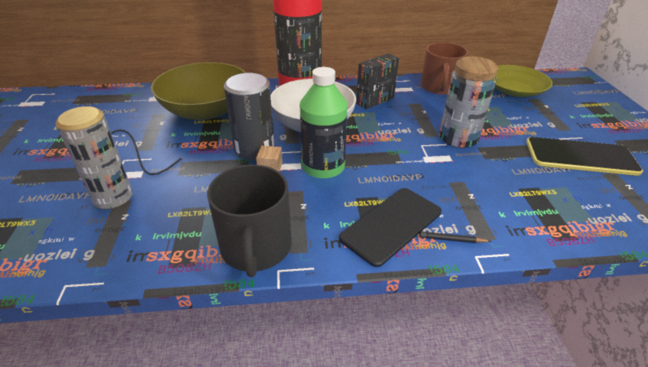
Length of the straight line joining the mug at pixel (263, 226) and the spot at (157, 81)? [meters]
0.456 m
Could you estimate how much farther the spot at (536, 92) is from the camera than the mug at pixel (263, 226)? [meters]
0.343 m
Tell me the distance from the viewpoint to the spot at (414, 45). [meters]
1.096 m
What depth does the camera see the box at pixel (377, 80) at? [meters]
0.761 m
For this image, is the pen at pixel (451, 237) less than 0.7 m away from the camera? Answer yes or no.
yes
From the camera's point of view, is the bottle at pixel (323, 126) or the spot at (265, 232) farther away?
the bottle at pixel (323, 126)
